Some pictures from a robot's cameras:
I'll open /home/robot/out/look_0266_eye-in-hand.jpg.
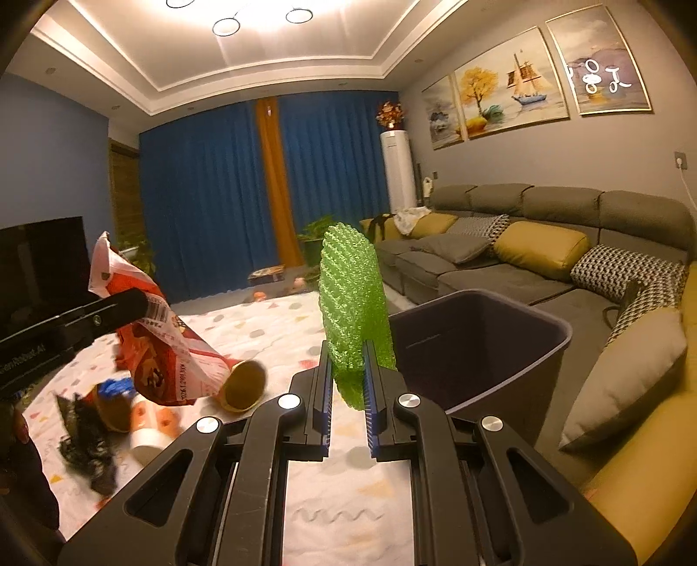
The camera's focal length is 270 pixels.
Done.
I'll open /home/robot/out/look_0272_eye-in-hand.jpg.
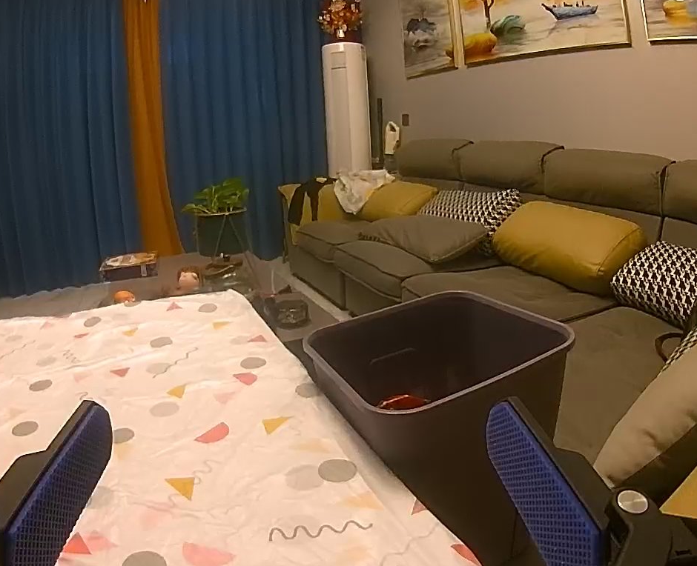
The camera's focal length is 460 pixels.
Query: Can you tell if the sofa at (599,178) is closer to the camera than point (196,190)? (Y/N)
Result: Y
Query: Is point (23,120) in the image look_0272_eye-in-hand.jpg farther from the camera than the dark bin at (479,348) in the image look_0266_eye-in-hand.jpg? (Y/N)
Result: Y
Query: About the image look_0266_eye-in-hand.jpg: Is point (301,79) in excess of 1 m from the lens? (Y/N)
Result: Y
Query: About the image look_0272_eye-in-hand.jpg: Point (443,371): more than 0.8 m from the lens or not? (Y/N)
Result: N
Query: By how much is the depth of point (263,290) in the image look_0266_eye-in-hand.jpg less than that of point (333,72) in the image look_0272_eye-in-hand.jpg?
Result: 1.69 m
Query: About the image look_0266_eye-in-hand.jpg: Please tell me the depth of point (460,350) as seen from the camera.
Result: 0.42 m
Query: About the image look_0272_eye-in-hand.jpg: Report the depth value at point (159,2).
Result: 2.79 m
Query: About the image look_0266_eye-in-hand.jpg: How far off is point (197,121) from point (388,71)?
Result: 2.49 m
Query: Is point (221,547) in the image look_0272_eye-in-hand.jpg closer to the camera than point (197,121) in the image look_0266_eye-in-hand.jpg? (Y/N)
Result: Y
